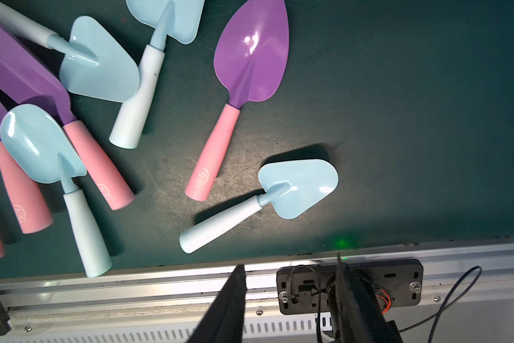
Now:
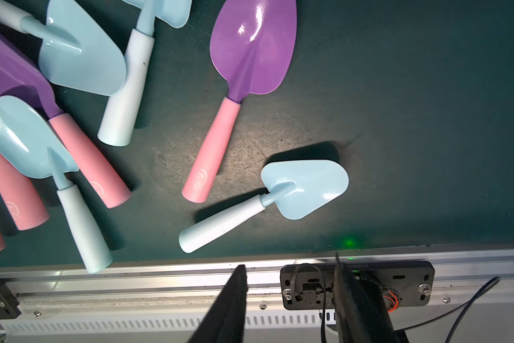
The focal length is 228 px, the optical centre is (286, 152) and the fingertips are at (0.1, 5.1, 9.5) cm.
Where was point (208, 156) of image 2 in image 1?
[210, 158]
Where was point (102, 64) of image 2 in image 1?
[117, 74]
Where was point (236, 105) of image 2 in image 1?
[236, 111]
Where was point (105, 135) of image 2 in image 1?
[116, 137]
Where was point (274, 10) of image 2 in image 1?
[270, 29]
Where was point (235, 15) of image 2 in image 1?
[236, 33]
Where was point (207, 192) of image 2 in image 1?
[208, 193]
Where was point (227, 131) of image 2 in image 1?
[227, 135]
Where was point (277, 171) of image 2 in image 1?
[273, 172]
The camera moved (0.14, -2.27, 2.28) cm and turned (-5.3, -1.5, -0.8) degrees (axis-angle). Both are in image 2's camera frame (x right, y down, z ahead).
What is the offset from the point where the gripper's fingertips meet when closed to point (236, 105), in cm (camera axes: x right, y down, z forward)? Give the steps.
In image 1: (236, 111)
Lens distortion: small
With the camera's turn undone = (236, 111) rotated by (5.3, 1.5, 0.8) degrees = (242, 88)
Disparity in y = 88 - 105 = -17 px
Pixels from centre = 88 - 152 = -64 px
Depth = (focal length * move down - pixels from centre * move ahead) / disparity = (228 * (-2.27) - (-64) * 2.28) / (-17) = (-517.56 - (-145.92)) / (-17) = -371.64 / (-17) = 21.9 cm
Right of the camera ≈ -4.8 cm
Down from the camera ≈ -4.2 cm
Offset = (right, down, depth) - fingertips = (-4.8, -4.2, 21.9) - (0.1, 5.1, 9.5) = (-4.9, -9.3, 12.4) cm
Would closing now pinch that exact spot? no
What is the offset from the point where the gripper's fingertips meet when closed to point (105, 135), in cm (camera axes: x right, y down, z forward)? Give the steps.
In image 1: (116, 137)
Lens distortion: small
With the camera's turn undone = (116, 137) rotated by (5.3, 1.5, 0.8) degrees = (124, 114)
Disparity in y = 114 - 135 = -21 px
Pixels from centre = 114 - 152 = -38 px
Depth = (focal length * move down - pixels from centre * move ahead) / disparity = (228 * (-2.27) - (-38) * 2.28) / (-21) = (-517.56 - (-86.64)) / (-21) = -430.92 / (-21) = 20.5 cm
Right of the camera = (x - centre x) * depth / focal length = (105 - 286) * 20.5 / 228 = -16.3 cm
Down from the camera = (y - centre y) * depth / focal length = (135 - 152) * 20.5 / 228 = -1.5 cm
Offset = (right, down, depth) - fingertips = (-16.3, -1.5, 20.5) - (0.1, 5.1, 9.5) = (-16.4, -6.6, 11.0) cm
Would closing now pinch that exact spot? no
